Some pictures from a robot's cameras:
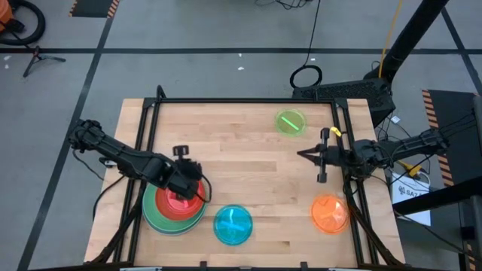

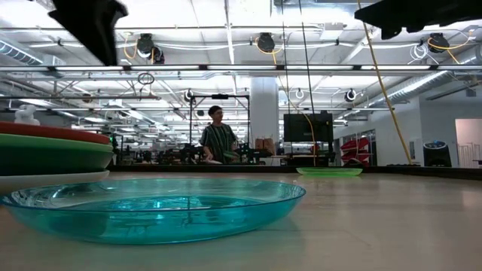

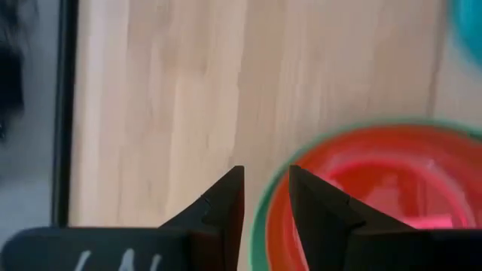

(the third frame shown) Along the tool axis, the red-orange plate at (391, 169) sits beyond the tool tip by ten centimetres.
